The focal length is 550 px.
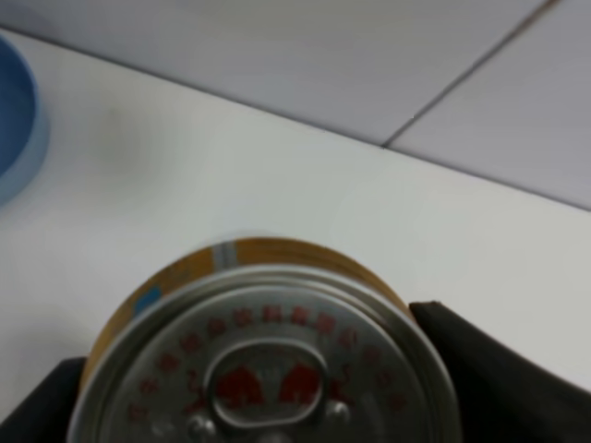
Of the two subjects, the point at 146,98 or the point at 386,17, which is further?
the point at 146,98

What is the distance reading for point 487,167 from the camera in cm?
36.1

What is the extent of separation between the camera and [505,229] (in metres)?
0.38

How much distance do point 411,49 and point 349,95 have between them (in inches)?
2.61

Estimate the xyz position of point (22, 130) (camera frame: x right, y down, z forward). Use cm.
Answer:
(-16.9, -5.9, 35.1)

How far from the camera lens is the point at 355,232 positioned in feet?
1.21

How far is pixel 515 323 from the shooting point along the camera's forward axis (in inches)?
14.50

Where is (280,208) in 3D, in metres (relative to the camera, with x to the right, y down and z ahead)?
(-0.008, -0.011, 0.366)

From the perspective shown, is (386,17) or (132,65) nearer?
(386,17)

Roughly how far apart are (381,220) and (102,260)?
0.18 meters

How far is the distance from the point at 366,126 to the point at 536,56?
0.433 feet

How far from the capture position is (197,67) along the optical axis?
1.097 ft

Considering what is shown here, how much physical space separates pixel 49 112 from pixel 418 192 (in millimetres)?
247

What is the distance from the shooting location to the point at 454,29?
227 millimetres

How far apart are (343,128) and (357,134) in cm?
1.0

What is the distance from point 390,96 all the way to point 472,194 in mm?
119

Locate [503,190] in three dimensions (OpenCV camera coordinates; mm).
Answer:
(145, -24, 385)

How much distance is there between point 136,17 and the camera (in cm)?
29.7

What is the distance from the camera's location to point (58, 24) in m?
0.33

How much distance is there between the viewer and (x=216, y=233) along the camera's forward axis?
357 mm
